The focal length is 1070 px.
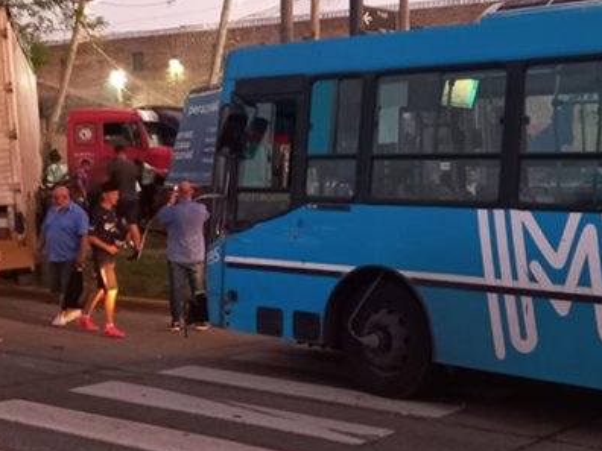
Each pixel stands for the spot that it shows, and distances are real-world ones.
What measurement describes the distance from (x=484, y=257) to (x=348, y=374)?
2331mm

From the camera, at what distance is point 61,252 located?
40.3 ft

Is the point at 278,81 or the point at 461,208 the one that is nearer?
the point at 461,208

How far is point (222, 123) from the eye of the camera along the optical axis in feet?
31.4

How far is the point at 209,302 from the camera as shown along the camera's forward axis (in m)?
9.78

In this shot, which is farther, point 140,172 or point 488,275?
point 140,172

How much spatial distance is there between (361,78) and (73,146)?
17.1 metres

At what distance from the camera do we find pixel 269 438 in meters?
7.30

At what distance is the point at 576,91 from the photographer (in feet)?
24.0

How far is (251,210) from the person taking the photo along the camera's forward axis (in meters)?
9.35

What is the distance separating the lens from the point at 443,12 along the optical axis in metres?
38.6

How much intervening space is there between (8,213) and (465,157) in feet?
26.9

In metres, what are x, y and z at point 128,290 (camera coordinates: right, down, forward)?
(-2.42, 0.92, 14.92)

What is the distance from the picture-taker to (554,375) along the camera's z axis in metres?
7.38

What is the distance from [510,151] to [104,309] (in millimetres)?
7961

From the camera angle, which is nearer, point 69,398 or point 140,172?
point 69,398

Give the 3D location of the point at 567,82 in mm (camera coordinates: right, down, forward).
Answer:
(1822, -978, 7351)

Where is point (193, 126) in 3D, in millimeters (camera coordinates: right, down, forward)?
(-1843, -1699, 18250)

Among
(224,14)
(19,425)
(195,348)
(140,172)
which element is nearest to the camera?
(19,425)

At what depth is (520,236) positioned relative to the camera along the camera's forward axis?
24.5 feet

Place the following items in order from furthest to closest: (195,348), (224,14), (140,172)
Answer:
(224,14) → (140,172) → (195,348)

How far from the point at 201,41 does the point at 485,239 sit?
41.6 metres

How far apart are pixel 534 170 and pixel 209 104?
11.4 m
